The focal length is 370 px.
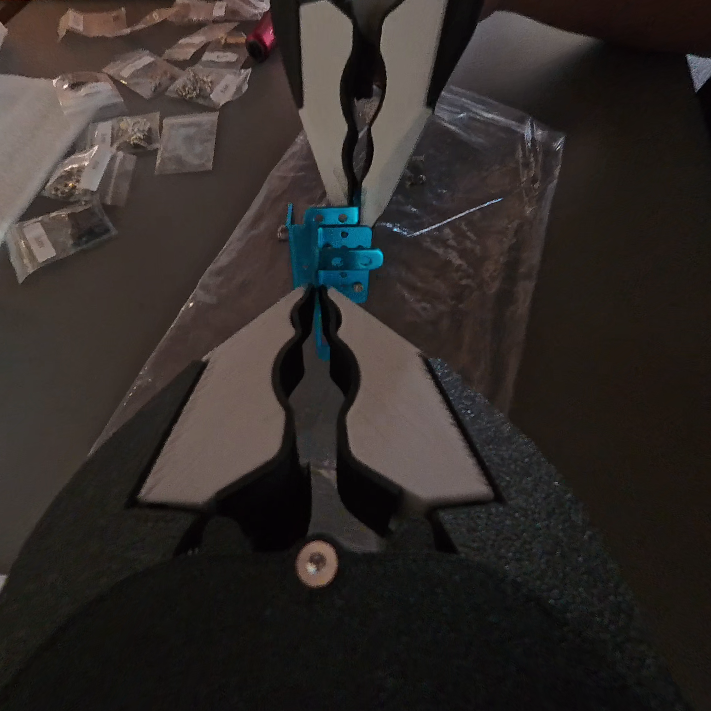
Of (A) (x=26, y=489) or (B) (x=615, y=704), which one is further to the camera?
(A) (x=26, y=489)

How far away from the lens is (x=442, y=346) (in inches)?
7.82

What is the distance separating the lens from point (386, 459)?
0.073 meters

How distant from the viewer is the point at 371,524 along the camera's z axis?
8.0 centimetres

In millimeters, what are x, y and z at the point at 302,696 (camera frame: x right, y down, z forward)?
(-6, 37, 44)

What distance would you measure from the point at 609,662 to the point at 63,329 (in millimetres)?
241

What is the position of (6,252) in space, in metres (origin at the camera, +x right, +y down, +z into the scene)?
(-0.215, -0.063, 0.204)

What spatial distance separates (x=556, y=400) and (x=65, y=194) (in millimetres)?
316

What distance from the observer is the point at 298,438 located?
0.178m

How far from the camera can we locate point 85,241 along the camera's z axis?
8.13 inches

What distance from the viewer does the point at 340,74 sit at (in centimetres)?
15.4

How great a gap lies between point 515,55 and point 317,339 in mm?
297

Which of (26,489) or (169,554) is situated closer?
(169,554)

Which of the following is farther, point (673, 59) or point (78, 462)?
point (673, 59)

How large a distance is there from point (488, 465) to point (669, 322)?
7.85 inches

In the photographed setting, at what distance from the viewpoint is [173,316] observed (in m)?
0.196

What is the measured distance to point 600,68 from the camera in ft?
0.942

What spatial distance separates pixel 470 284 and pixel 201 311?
15.2 centimetres

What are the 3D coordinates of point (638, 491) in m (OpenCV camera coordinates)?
(0.122, 0.058, 0.180)

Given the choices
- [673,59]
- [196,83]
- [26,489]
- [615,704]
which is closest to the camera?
[615,704]

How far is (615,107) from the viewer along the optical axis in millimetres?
271

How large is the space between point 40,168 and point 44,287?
3.78 inches

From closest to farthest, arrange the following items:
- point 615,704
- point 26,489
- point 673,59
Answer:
1. point 615,704
2. point 26,489
3. point 673,59
